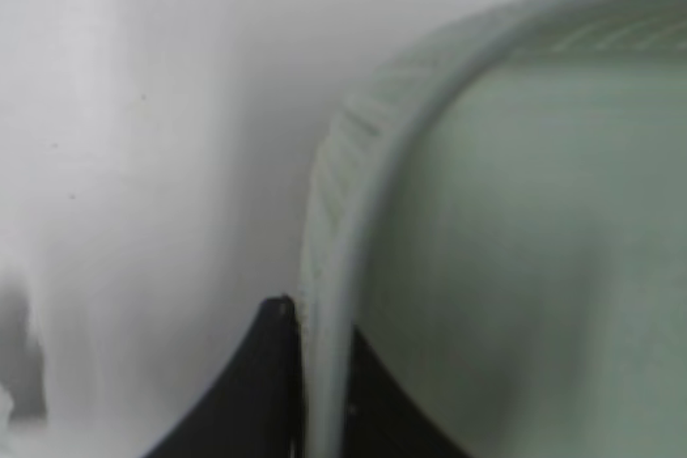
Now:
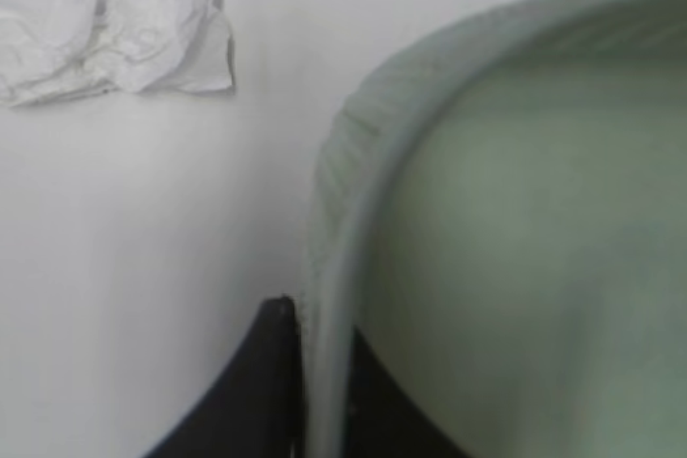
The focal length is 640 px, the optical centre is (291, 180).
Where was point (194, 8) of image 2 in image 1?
out of view
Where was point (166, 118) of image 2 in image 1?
out of view
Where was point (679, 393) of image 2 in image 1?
out of view
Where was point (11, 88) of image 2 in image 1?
out of view
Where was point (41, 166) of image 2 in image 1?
out of view
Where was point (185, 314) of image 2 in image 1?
out of view
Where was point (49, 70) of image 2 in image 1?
out of view
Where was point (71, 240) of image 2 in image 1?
out of view
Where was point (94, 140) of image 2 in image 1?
out of view
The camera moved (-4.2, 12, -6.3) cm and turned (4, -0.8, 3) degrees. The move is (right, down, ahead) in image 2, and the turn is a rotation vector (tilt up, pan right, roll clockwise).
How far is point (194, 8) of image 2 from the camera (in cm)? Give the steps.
In image 1: out of view, so can't triangulate
Depth by eye ≈ 20.5 cm
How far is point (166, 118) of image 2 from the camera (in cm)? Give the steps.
In image 1: out of view, so can't triangulate
Depth by eye ≈ 23.7 cm
